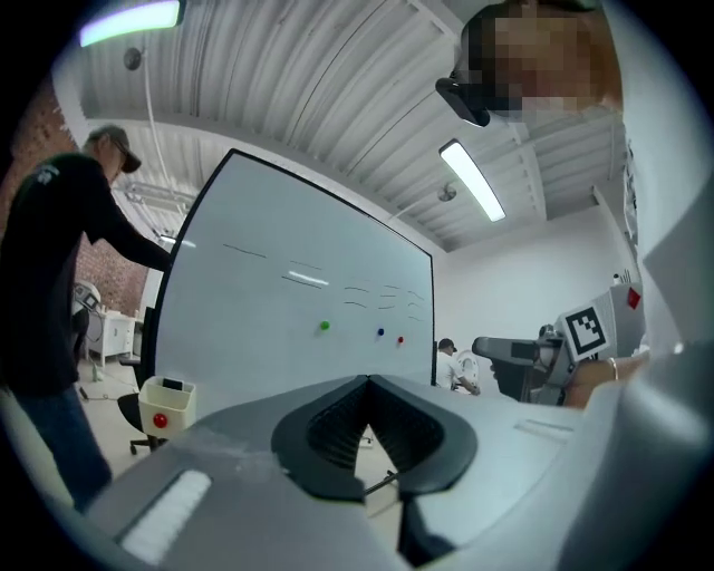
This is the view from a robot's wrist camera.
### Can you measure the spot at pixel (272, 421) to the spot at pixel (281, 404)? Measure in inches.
0.4

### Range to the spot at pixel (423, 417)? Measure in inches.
2.2

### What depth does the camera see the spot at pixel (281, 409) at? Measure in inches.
2.3

